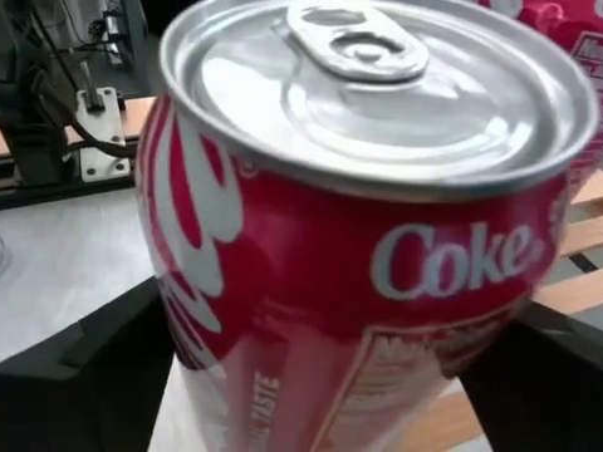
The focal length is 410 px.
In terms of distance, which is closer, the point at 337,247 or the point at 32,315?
the point at 337,247

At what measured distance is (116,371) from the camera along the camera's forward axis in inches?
2.65

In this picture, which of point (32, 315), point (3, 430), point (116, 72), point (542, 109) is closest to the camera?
point (3, 430)

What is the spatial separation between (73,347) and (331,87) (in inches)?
2.33

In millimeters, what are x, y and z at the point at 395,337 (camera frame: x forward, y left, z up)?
(62, -14, -17)

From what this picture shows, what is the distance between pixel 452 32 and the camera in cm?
8.0

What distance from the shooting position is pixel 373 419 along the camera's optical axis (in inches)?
3.17

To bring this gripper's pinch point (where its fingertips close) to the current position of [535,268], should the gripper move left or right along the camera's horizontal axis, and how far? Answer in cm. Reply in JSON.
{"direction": "right", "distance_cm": 3.4}

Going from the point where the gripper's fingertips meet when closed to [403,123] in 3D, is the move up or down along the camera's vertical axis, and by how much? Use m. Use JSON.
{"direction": "up", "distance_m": 0.034}

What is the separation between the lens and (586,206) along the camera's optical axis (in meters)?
0.240

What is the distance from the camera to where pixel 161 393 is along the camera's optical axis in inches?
3.47

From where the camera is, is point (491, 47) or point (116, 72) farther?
point (116, 72)

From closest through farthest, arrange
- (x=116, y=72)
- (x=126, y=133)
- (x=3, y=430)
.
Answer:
(x=3, y=430) → (x=126, y=133) → (x=116, y=72)

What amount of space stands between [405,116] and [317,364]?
0.041 metres

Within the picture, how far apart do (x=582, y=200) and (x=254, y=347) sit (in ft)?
0.795

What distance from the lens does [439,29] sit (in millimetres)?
80

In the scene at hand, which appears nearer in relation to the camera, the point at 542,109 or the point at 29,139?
the point at 542,109

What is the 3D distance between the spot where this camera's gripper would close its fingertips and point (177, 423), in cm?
23.5

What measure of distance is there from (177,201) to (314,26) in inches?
1.62

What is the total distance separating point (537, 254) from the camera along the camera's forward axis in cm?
6.5

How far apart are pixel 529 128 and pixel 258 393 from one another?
6.3 cm

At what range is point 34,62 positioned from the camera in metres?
0.325

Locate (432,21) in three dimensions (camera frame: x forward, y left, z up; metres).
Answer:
(0.082, -0.026, 0.040)

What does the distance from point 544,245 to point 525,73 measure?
0.030 meters

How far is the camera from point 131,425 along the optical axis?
0.241 ft

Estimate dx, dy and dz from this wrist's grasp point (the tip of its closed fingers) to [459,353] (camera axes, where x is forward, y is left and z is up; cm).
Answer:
(-4.0, -2.4, -0.3)

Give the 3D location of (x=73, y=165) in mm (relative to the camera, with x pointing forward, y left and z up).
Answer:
(424, 248, 66)
